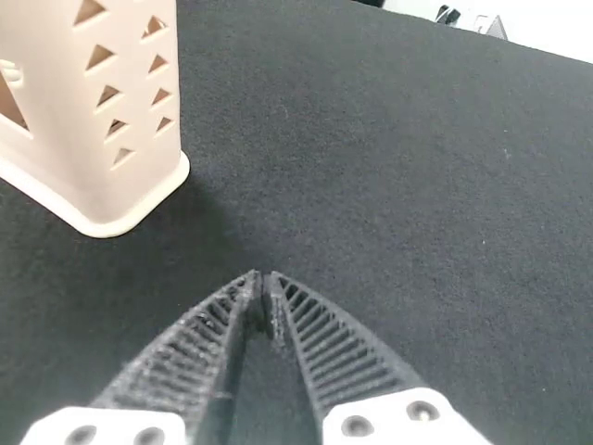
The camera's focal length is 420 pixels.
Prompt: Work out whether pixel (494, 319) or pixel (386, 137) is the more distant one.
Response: pixel (386, 137)

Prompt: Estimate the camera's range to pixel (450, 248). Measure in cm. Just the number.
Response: 23.1

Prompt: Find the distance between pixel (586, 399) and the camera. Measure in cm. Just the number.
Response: 19.2

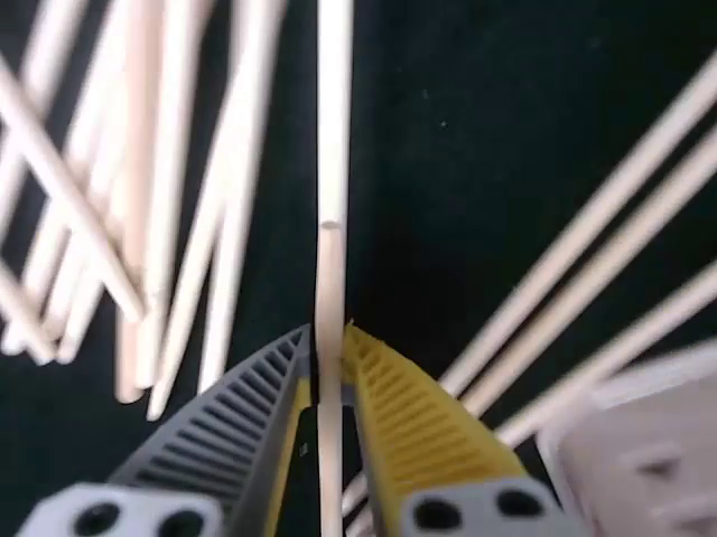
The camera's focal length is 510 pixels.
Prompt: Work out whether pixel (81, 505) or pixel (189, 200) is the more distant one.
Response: pixel (189, 200)

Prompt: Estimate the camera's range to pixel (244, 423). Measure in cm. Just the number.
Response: 9.7

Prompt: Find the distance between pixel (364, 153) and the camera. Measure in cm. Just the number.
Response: 11.7

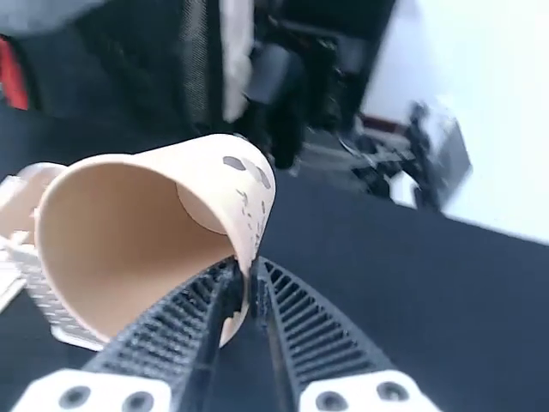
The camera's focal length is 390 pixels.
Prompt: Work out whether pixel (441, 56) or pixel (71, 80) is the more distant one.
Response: pixel (441, 56)

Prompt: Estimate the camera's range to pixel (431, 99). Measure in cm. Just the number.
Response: 151.3

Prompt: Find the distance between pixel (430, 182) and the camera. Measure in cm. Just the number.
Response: 132.0

